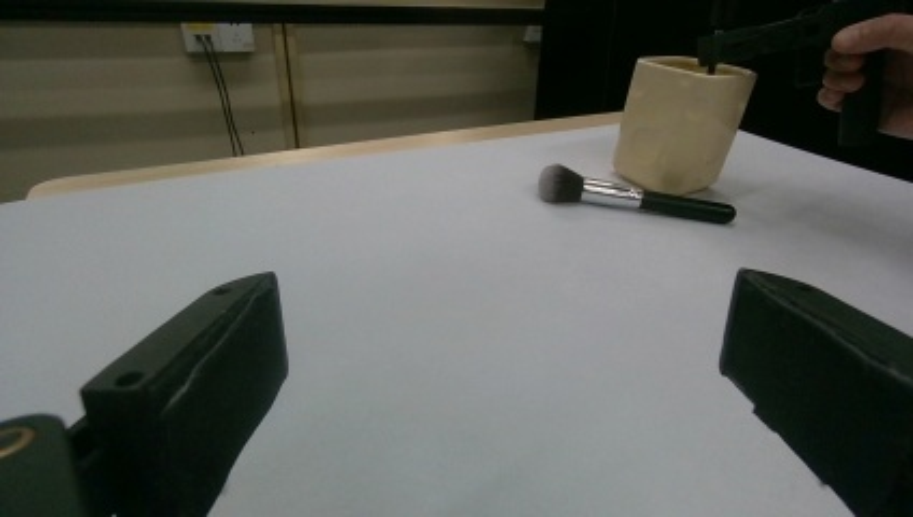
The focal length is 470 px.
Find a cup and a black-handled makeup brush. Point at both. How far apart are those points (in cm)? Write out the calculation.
Cup: pixel (685, 102), depth ≈ 38.2 cm
Black-handled makeup brush: pixel (565, 188), depth ≈ 39.6 cm
Gap in the image plane ≈ 11.9 cm
Depth gap = 39.6 - 38.2 = 1.4 cm
Distance = √(gap in the image plane² + depth gap²) = √(11.9² + 1.4²) = 12.0 cm
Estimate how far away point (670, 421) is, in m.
0.216
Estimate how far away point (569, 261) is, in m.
0.328
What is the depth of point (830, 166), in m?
0.531
